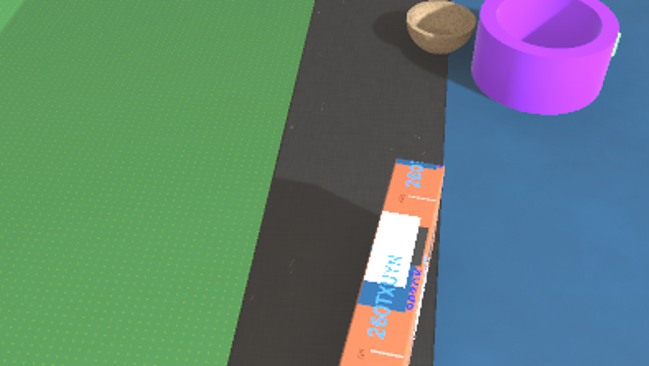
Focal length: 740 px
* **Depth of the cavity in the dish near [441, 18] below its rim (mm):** 19mm
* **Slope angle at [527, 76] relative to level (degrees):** 90 deg
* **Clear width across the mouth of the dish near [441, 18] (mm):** 46mm
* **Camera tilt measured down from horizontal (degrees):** 43 deg
